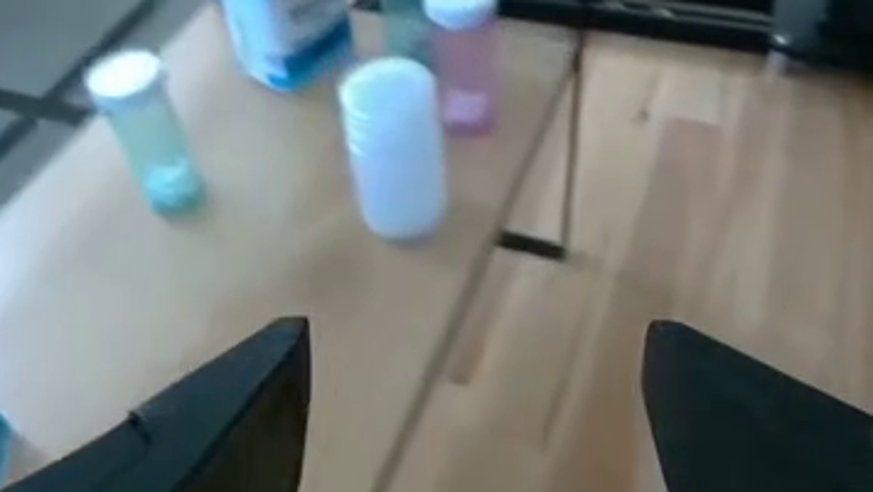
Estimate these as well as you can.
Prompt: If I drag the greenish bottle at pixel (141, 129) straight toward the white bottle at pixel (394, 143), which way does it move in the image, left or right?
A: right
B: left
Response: A

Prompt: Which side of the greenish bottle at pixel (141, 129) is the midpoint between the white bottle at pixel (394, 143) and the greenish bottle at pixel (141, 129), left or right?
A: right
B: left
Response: A

